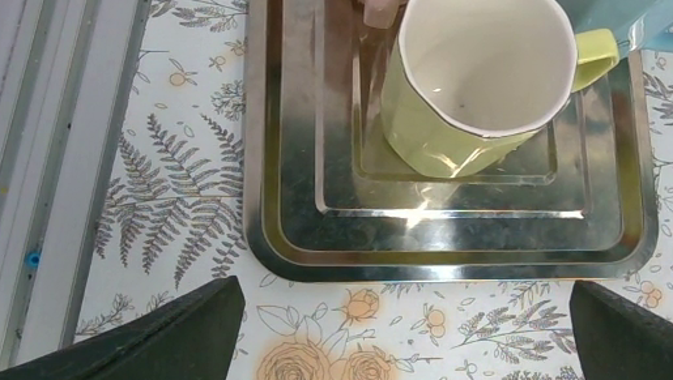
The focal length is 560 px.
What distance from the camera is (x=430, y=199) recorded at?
0.343 metres

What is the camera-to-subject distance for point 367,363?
32.0cm

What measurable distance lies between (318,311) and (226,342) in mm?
187

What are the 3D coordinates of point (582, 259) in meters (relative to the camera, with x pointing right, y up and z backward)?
(0.155, -0.044, -0.336)

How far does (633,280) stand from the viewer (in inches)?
13.34

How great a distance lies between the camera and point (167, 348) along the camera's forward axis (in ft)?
0.358

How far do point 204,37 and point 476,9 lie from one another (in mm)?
171

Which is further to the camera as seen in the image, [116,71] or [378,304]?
[116,71]

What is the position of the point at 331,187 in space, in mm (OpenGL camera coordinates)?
(-2, 1, -341)

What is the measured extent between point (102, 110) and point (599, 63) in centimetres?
28.4

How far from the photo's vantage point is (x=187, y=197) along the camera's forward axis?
0.338 m

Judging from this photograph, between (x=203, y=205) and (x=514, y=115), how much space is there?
0.182m

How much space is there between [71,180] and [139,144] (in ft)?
0.155

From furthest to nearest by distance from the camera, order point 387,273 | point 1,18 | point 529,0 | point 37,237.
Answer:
1. point 1,18
2. point 37,237
3. point 387,273
4. point 529,0

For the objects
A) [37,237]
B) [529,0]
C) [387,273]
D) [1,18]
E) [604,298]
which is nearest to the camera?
[604,298]

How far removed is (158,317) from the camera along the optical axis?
0.117 meters

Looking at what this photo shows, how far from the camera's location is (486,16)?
0.279m

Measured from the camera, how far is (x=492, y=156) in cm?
27.4

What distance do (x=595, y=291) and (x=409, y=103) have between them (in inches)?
5.70

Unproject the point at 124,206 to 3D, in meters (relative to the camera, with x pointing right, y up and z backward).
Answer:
(-0.118, -0.010, -0.335)

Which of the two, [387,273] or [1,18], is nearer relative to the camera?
[387,273]

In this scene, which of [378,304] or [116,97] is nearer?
[378,304]

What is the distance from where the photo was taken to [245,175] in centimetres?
33.4
